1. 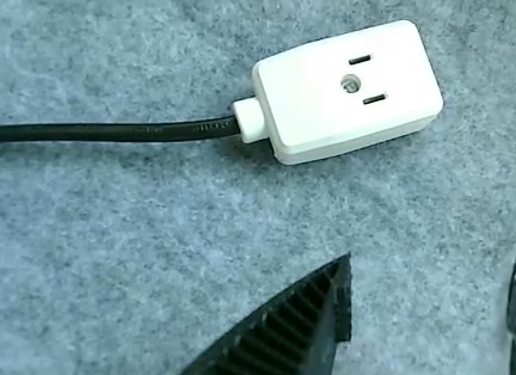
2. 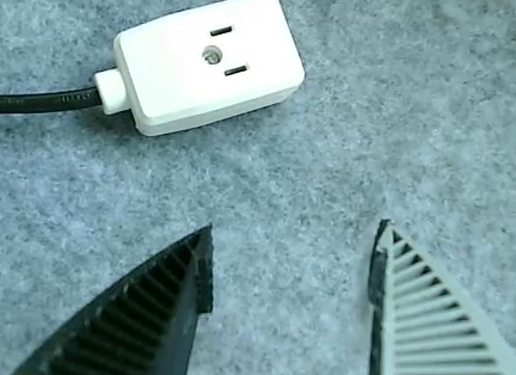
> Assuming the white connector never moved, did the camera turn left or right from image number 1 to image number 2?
right
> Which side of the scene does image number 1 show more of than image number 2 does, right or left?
left
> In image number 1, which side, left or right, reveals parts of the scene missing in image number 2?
left
